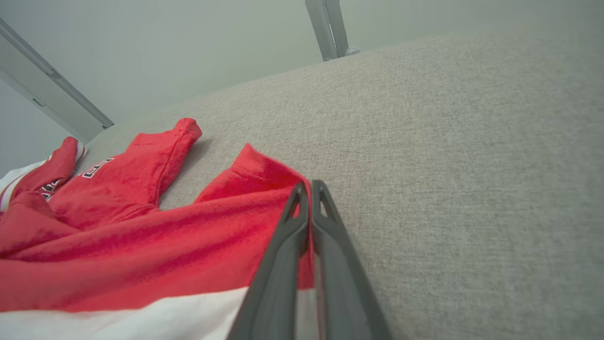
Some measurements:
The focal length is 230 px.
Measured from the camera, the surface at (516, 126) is 0.133 meters away.
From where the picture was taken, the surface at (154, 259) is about 0.132 meters away.
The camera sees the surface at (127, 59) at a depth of 0.745 meters.
